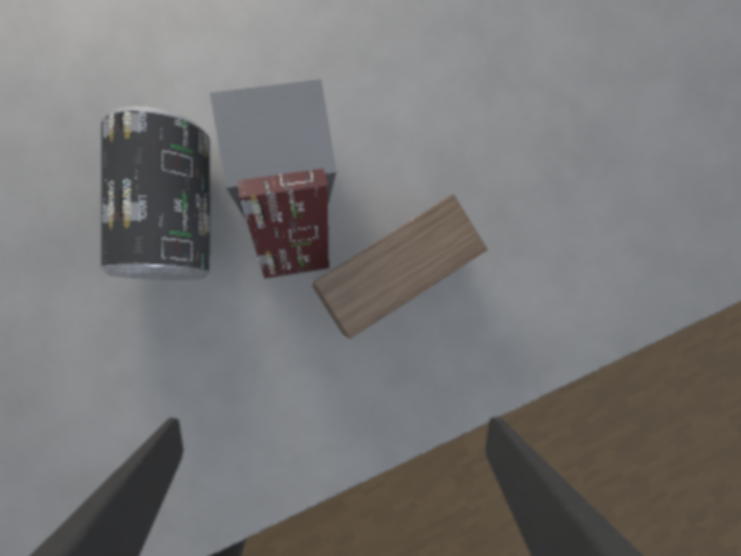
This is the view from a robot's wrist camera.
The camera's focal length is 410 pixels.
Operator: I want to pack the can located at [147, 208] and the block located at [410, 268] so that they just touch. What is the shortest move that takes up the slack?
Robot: 7.9 centimetres
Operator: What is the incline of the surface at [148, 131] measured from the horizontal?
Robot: 10°
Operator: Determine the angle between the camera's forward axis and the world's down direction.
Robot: 11°
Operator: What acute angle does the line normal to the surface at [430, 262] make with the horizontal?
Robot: 90°
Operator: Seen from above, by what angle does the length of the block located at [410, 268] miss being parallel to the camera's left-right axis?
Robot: 33°
